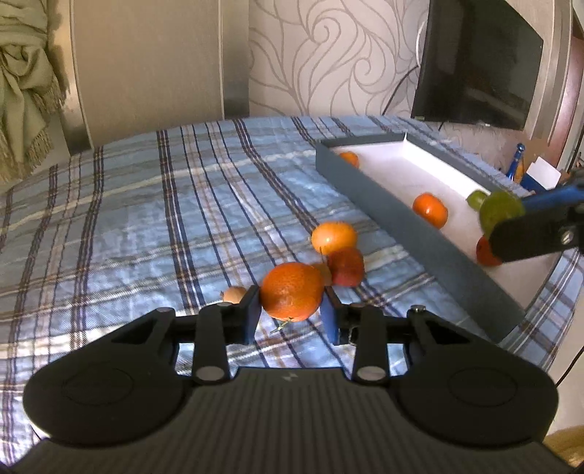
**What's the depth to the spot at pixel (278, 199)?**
It's roughly 30.4 cm from the lens.

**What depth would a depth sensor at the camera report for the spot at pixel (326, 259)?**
Close to 23.7 cm.

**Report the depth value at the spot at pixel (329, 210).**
Maybe 29.2 cm.

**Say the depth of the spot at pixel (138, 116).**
About 44.4 cm.

